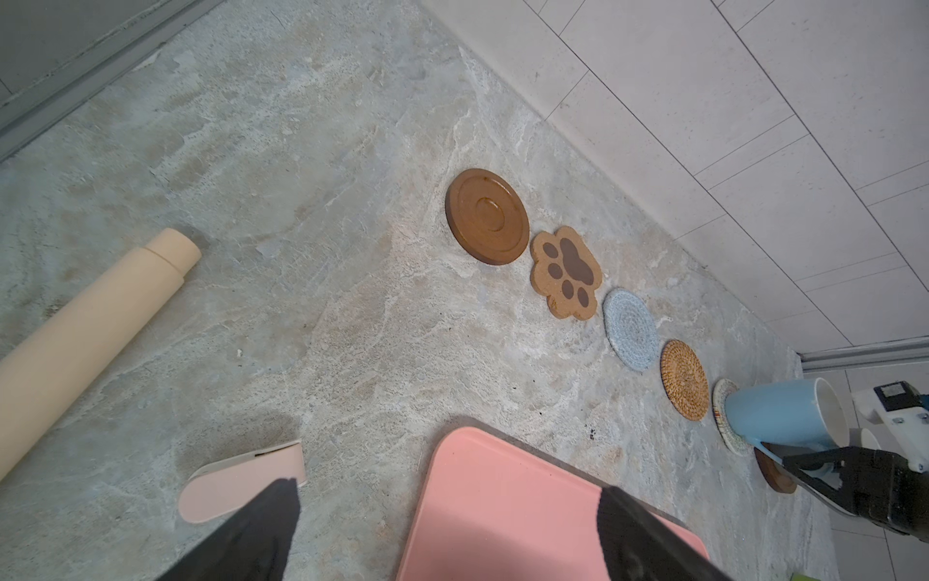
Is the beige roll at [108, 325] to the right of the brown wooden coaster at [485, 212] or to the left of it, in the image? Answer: Left.
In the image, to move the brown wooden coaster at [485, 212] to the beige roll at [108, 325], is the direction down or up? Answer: Down.
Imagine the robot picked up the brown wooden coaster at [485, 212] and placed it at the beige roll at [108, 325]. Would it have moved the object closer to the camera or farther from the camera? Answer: Closer.
